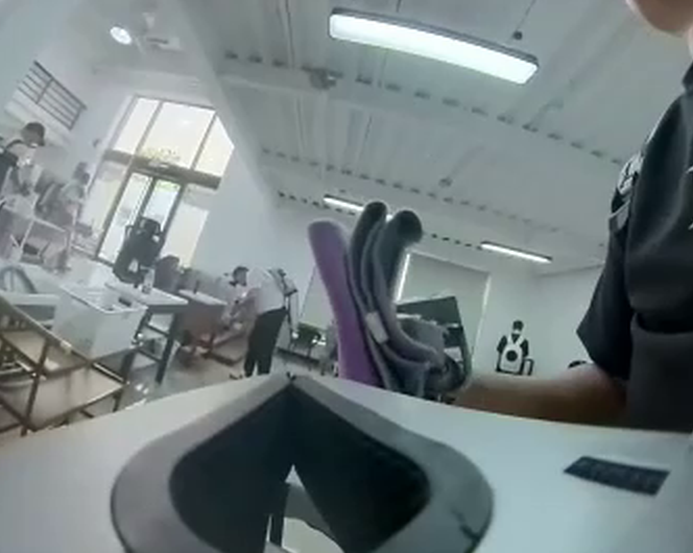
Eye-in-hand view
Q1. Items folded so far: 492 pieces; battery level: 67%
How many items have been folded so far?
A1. 492 pieces

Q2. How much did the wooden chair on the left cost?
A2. I can't tell its price from the photo.

Q3. Kindly provide the distance between the point at pixel (345,303) and the spot at (499,101). Round it.
A3. 2.5 meters

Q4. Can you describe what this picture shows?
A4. It shows a bright, high-ceilinged room with desks, chairs and several people, seen from a tilted camera, with a gloved hand and a dark gripper near a white tabletop.

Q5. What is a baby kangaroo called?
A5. A joey

